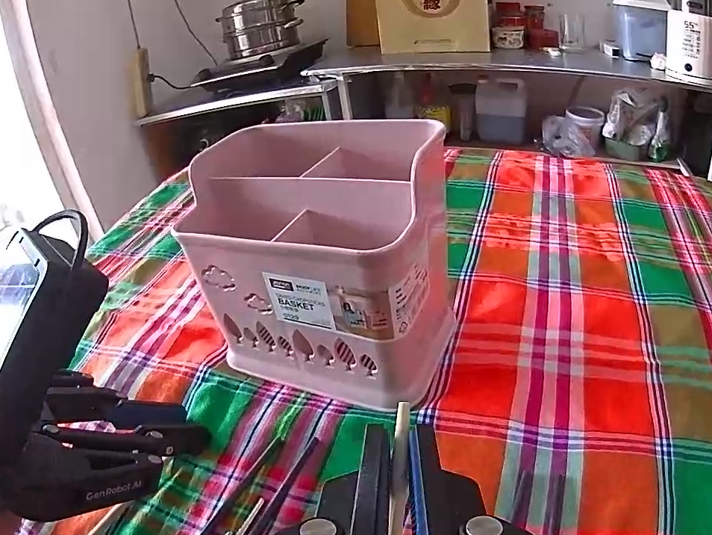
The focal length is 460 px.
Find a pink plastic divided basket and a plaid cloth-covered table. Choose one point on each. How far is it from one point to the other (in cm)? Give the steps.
Pink plastic divided basket: at (323, 279), depth: about 21.9 cm
Plaid cloth-covered table: at (659, 361), depth: about 26.3 cm
Offset in the image plane: about 21.2 cm
Depth offset = 26.3 - 21.9 = 4.4 cm
Distance = sqrt(offset in the image plane^2 + depth offset^2) = sqrt(21.2^2 + 4.4^2) = 21.7 cm
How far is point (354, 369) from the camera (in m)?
0.26
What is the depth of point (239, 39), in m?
1.16
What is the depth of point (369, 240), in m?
0.25
